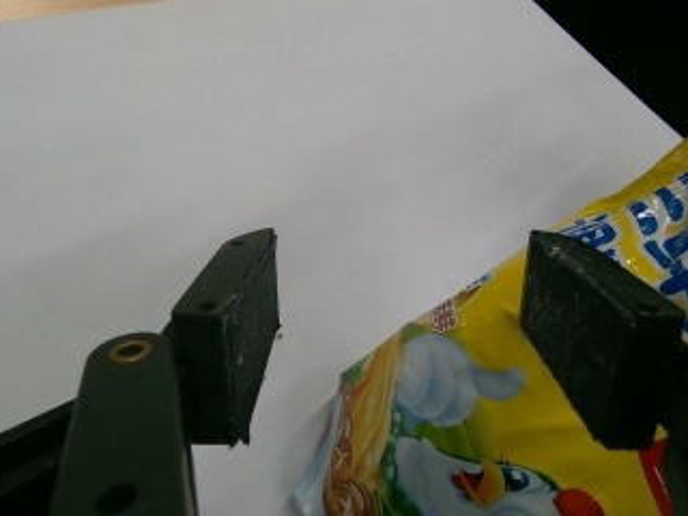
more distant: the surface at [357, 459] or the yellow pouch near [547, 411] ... The surface at [357, 459].
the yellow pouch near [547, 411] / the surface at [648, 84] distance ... 70.3 cm.
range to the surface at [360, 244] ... 25.2 cm.
